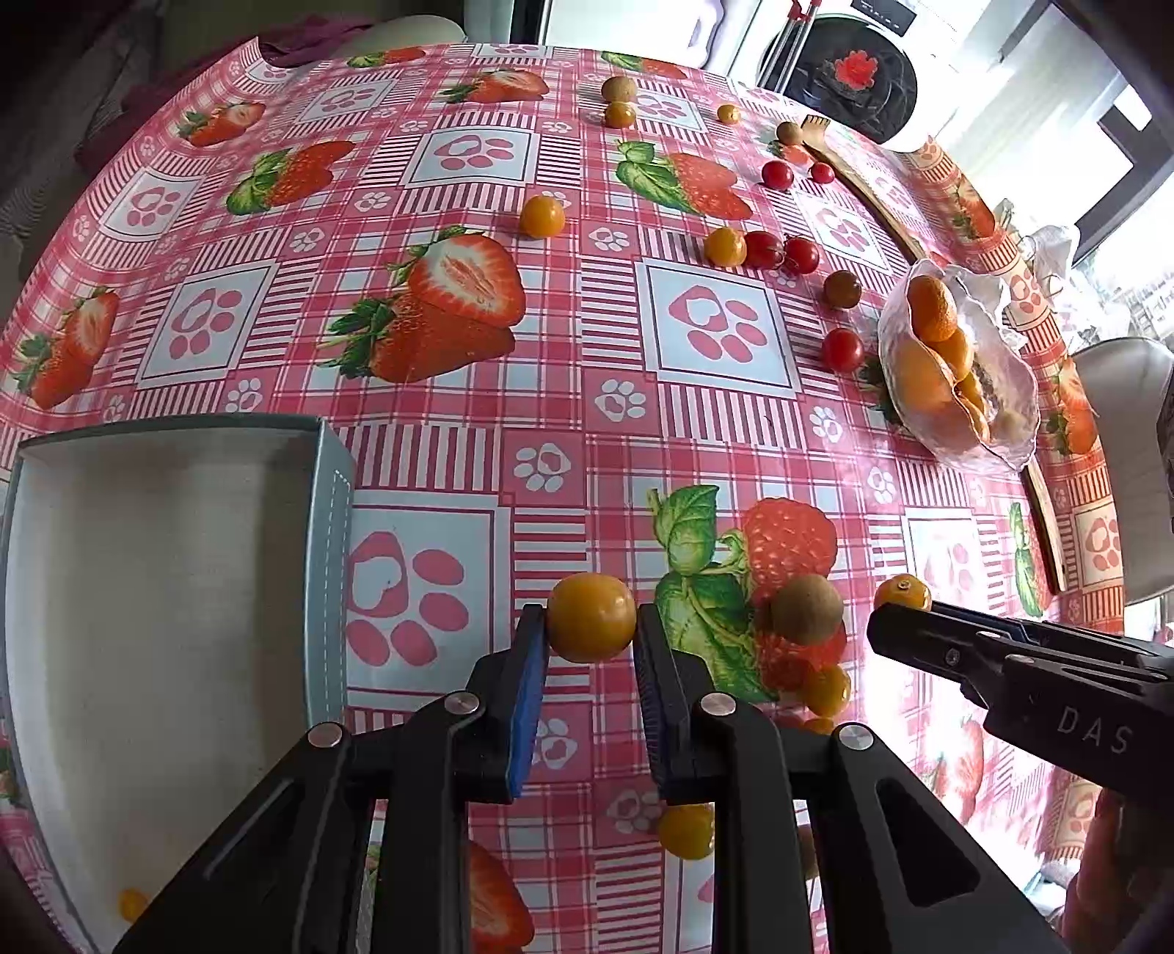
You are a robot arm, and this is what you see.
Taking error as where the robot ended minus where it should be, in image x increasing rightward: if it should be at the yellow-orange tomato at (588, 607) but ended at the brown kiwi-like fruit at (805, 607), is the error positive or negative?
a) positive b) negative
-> a
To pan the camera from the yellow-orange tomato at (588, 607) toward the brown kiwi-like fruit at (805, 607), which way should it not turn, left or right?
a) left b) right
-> a
